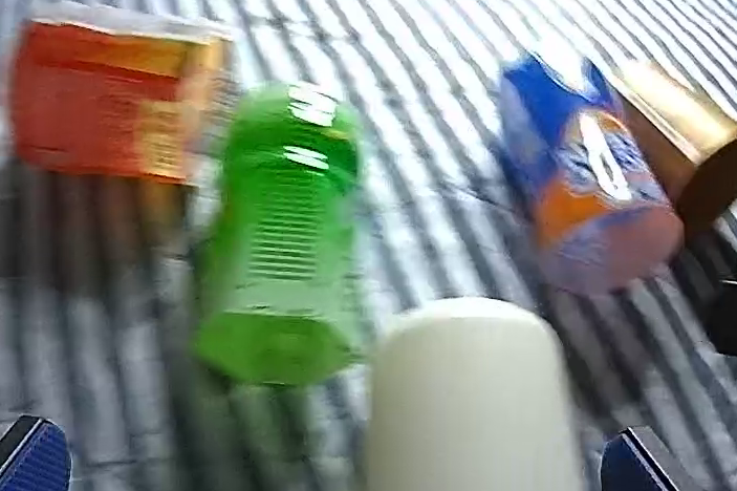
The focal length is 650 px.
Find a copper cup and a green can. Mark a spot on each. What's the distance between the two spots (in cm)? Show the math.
Copper cup: pixel (696, 144), depth ~ 28.8 cm
Green can: pixel (287, 243), depth ~ 23.4 cm
Difference in the image plane ~ 20.5 cm
Depth difference = 28.8 - 23.4 = 5.4 cm
Straight-line distance = sqrt(difference in the image plane**2 + depth difference**2) = sqrt(20.5**2 + 5.4**2) = 21.2 cm
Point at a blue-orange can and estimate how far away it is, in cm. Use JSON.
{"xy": [586, 180], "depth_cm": 26.8}
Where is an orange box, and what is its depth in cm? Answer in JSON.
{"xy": [114, 97], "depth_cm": 26.6}
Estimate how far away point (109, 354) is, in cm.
26.1
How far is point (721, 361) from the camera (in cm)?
27.9
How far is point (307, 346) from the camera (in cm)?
23.4
